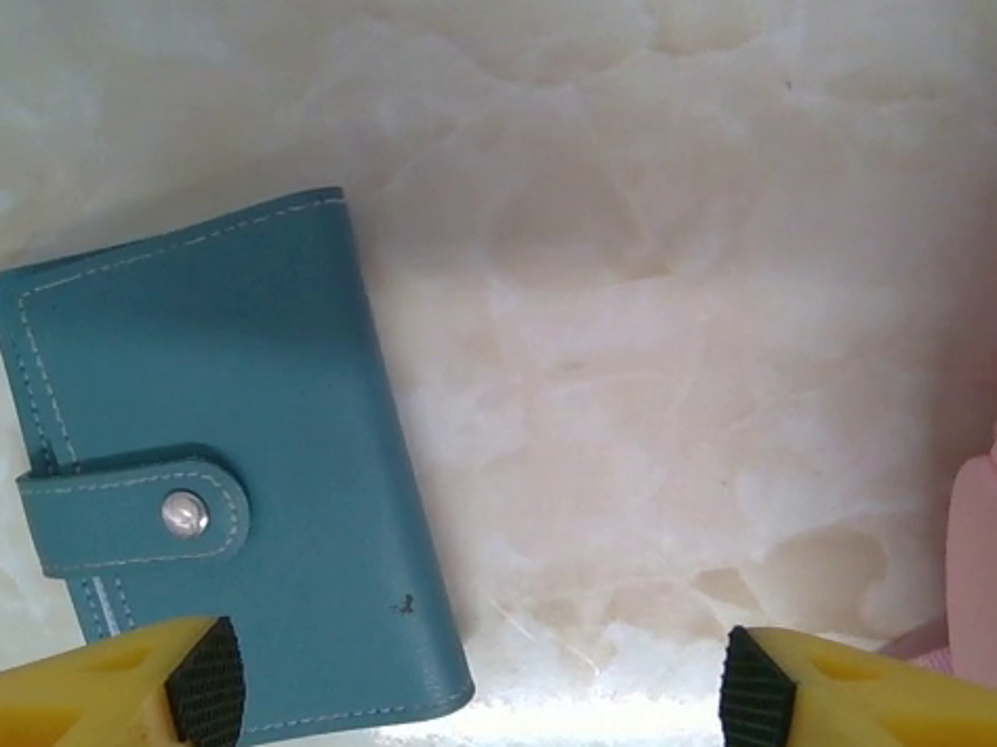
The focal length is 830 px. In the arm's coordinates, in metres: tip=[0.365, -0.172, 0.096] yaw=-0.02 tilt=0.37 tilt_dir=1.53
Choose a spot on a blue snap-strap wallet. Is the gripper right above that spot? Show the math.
Blue snap-strap wallet: pixel (221, 461)
Going straight down, the gripper lands at: (478, 489)
Gap right in the picture ≈ -0.051 m
Gap up in the picture ≈ 0.008 m
Picture right, in the arm's axes = (cos(yaw), sin(yaw)) = (cos(-0.02), sin(-0.02)) = (1.000, -0.020)
Picture up, in the arm's axes = (-sin(yaw), cos(yaw)) = (0.020, 1.000)
Move = gap right × picture right + gap up × picture up = -0.051 × (1.000, -0.020) + 0.008 × (0.020, 1.000) = (-0.051, 0.009) m
Goal = tip + move = (0.365, -0.172) + (-0.051, 0.009) = (0.314, -0.163) m
Length of the move = √((-0.051)² + 0.009²) = 0.052 m
Lined up (within 0.02 m)? 0.052 ≥ 0.02, so no
